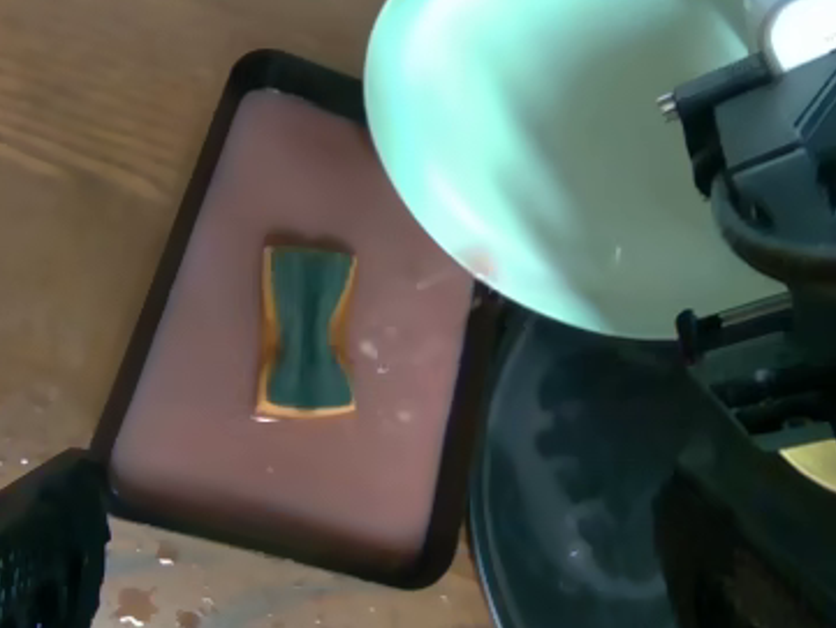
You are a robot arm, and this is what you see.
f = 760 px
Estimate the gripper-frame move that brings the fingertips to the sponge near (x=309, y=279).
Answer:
left: 42mm, then down: 141mm, then forward: 297mm
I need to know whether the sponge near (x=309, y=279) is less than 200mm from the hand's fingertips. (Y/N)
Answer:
N
